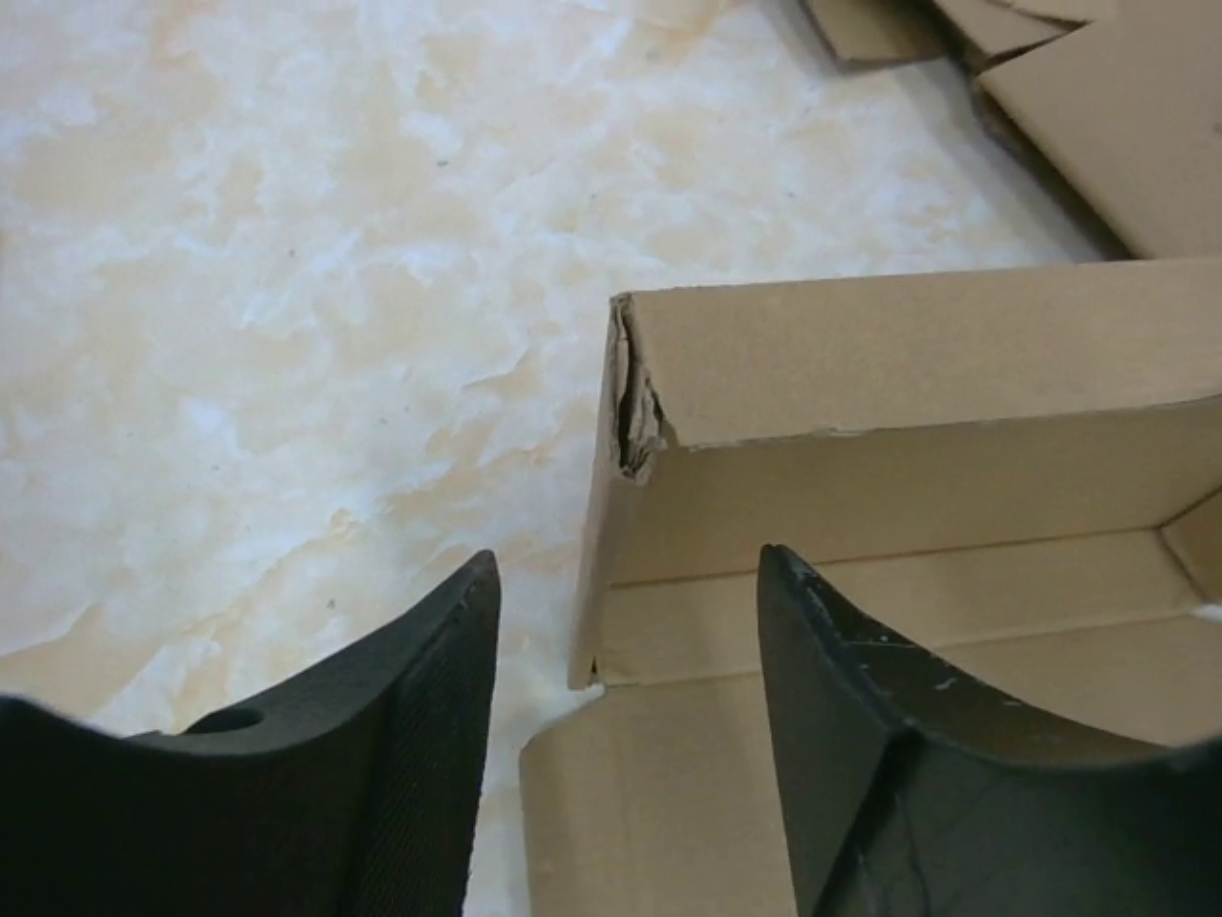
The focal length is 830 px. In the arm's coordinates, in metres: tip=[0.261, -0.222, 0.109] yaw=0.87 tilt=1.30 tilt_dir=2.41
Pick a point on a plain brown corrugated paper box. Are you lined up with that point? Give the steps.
Plain brown corrugated paper box: at (1051, 449)
Spot straight below the gripper: (634, 565)
Error right in the image ≈ 0.106 m
Error up in the image ≈ 0.041 m
Image right, in the arm's axes = (cos(yaw), sin(yaw)) = (cos(0.87), sin(0.87)) = (0.645, 0.764)
Image up, in the arm's axes = (-sin(yaw), cos(yaw)) = (-0.764, 0.645)
Move = error right × image right + error up × image up = 0.106 × (0.645, 0.764) + 0.041 × (-0.764, 0.645) = (0.037, 0.107) m
Target = tip + move = (0.261, -0.222) + (0.037, 0.107) = (0.298, -0.115) m
Length of the move = √(0.037² + 0.107²) = 0.113 m
Lined up (within 0.02 m)? 0.113 ≥ 0.02, so no
